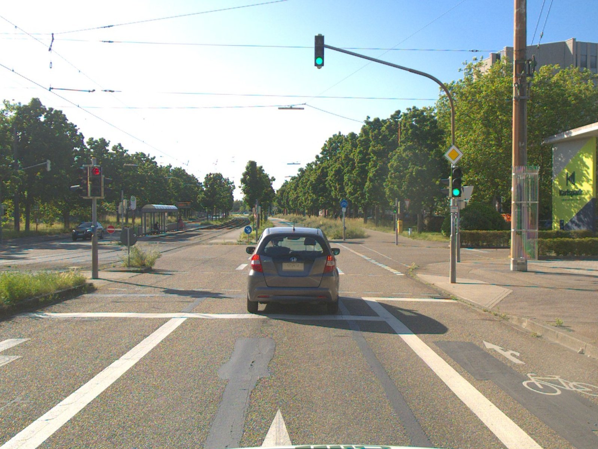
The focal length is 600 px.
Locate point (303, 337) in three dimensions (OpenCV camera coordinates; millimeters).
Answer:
(65, 1516, 8492)

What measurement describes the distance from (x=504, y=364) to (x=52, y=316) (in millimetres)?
7533

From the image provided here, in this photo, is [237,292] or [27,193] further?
[27,193]

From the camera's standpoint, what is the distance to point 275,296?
10.2m

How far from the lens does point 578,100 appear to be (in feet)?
159

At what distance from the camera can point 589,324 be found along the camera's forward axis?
9107 mm

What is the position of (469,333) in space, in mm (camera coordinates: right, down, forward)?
(2598, 1579, 9171)

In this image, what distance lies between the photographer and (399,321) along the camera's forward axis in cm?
1016

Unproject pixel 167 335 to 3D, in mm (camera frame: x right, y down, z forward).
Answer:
(-1883, 1507, 8672)

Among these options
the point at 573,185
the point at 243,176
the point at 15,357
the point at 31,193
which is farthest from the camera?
the point at 31,193

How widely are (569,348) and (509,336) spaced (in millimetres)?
959

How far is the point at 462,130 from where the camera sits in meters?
55.9

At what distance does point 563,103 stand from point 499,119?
6.41m

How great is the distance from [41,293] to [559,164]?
46985 mm

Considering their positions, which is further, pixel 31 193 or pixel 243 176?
pixel 31 193

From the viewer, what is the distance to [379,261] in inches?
1060

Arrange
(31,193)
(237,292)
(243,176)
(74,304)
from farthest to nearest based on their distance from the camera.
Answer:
1. (31,193)
2. (243,176)
3. (237,292)
4. (74,304)

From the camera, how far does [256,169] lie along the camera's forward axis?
54741 mm

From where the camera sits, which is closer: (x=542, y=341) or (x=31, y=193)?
(x=542, y=341)

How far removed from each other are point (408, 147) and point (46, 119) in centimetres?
4066

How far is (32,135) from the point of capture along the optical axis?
2649 inches

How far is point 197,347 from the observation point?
25.4ft

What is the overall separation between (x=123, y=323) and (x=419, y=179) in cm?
4436
